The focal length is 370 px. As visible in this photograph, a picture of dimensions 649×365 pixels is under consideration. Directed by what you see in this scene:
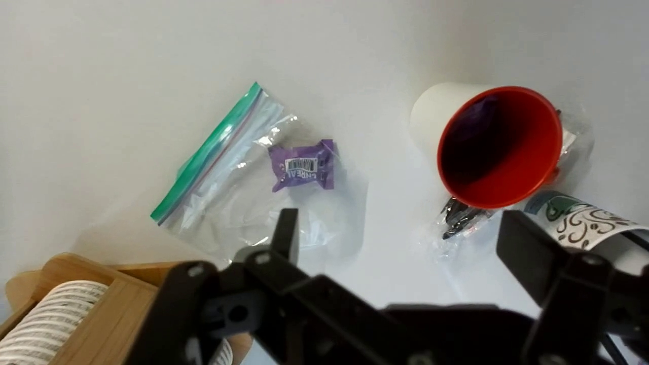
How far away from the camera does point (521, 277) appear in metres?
0.142

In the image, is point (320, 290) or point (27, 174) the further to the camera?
point (27, 174)

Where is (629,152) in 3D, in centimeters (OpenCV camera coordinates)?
(30.5, -3.2, 37.5)

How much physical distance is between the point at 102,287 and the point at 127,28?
241 mm

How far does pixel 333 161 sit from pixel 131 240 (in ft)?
0.748

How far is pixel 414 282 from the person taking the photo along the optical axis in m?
0.422

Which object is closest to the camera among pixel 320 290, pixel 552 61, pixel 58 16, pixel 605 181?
pixel 320 290

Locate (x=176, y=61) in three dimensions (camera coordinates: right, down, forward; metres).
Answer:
(-0.132, -0.108, 0.327)

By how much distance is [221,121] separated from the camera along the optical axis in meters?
0.343

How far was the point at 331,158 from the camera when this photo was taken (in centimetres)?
35.6

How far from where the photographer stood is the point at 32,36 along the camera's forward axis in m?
0.315

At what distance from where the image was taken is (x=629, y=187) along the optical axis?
0.389 metres

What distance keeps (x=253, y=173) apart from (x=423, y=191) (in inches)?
6.82

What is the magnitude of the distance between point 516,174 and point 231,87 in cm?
24.9

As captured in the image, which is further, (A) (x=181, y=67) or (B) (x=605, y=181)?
(B) (x=605, y=181)

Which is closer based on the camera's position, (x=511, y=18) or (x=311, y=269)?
(x=511, y=18)

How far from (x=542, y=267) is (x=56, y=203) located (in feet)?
1.386

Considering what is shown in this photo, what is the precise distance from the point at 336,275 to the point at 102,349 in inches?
8.88

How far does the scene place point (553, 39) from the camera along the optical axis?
0.332 metres

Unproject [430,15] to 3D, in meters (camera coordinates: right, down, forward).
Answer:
(0.090, -0.145, 0.321)

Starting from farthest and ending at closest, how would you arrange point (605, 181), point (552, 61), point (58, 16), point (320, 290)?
1. point (605, 181)
2. point (552, 61)
3. point (58, 16)
4. point (320, 290)

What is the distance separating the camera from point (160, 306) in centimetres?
9.3

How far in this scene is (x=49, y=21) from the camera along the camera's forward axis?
1.022ft
